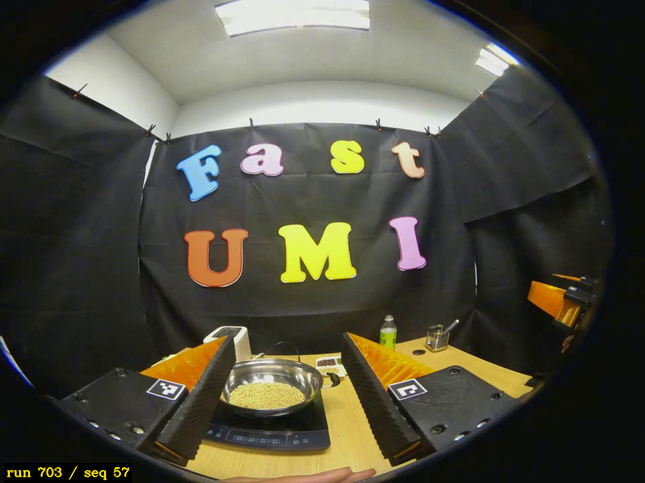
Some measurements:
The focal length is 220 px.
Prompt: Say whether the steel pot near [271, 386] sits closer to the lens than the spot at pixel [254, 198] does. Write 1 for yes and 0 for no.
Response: 1

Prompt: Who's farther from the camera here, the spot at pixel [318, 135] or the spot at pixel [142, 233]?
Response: the spot at pixel [318, 135]

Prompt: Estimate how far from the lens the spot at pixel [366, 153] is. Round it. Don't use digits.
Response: forty-two inches

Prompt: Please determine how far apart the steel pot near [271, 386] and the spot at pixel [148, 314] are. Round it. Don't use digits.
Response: thirty inches

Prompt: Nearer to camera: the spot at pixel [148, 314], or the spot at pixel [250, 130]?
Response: the spot at pixel [148, 314]

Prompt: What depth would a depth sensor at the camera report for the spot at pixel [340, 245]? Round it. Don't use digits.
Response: thirty-seven inches

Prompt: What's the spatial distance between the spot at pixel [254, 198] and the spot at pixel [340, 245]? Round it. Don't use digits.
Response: eighteen inches

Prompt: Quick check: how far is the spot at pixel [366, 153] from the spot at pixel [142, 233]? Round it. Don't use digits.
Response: forty-nine inches

